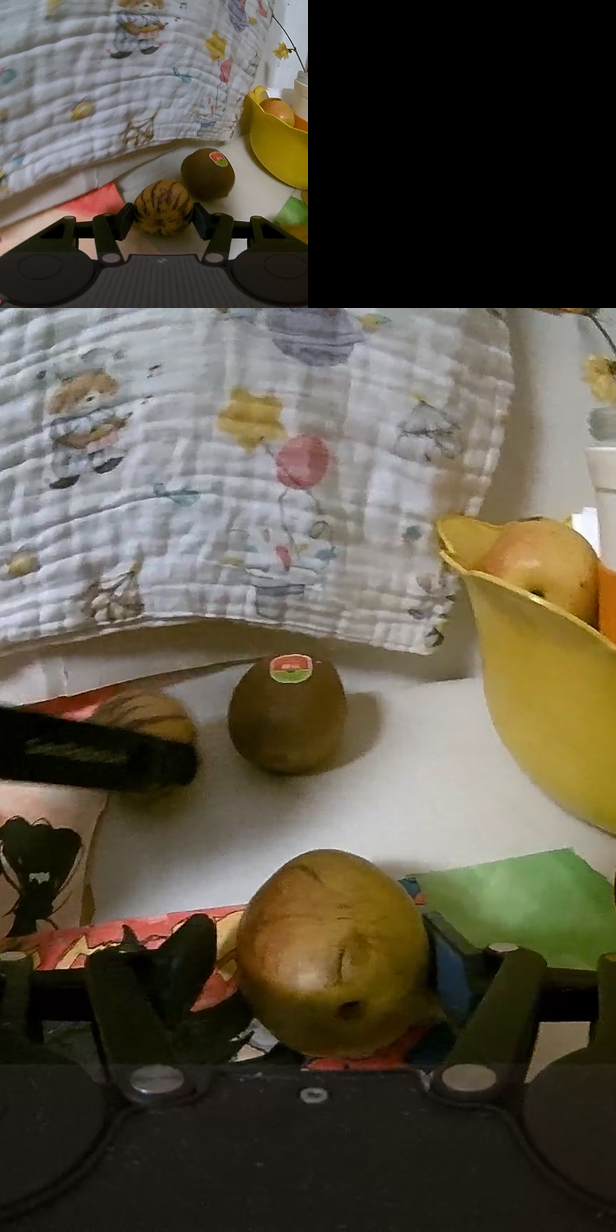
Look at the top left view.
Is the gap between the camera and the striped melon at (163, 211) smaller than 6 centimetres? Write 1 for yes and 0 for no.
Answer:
0
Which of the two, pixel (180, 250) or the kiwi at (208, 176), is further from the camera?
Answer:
kiwi at (208, 176)
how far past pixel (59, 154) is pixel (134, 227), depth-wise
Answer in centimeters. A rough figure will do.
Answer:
5
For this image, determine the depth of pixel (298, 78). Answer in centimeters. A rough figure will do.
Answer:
16
